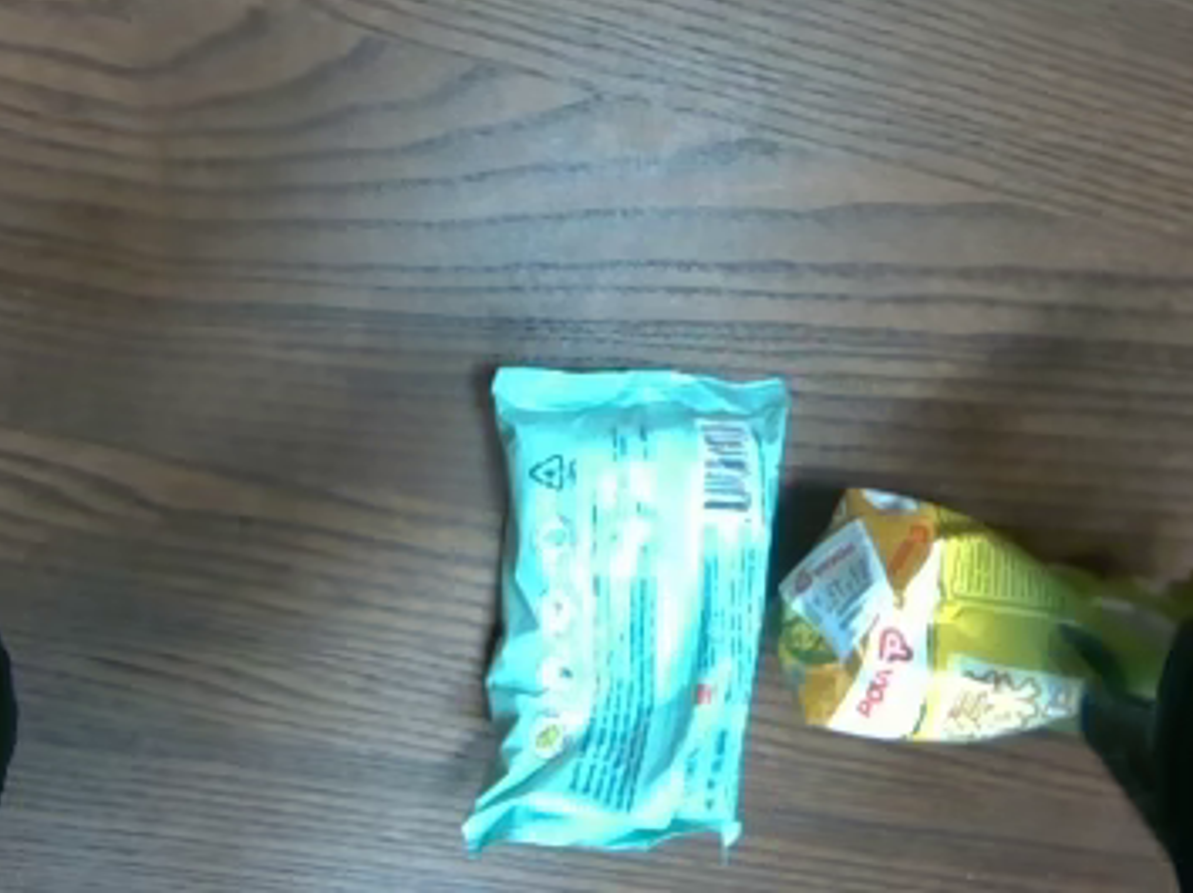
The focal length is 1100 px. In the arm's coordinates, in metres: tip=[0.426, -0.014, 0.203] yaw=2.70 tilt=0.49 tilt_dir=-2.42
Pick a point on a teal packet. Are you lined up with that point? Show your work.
Teal packet: pixel (641, 449)
Going straight down, the gripper lands at: (409, 402)
Offset right in the picture ~ 0.059 m
Offset up in the picture ~ -0.011 m
Picture right, in the arm's axes = (cos(yaw), sin(yaw)) = (cos(2.70), sin(2.70)) = (-0.904, 0.427)
Picture up, in the arm's axes = (-sin(yaw), cos(yaw)) = (-0.427, -0.904)
Move = offset right * picture right + offset up * picture up = 0.059 * (-0.904, 0.427) + (-0.011) * (-0.427, -0.904) = (-0.049, 0.035) m
New position = tip + move = (0.426, -0.014) + (-0.049, 0.035) = (0.377, 0.021) m
Length of the move = sqrt((-0.049)**2 + 0.035**2) = 0.060 m
Lined up (within 0.02 m)? 0.060 >= 0.02, so no
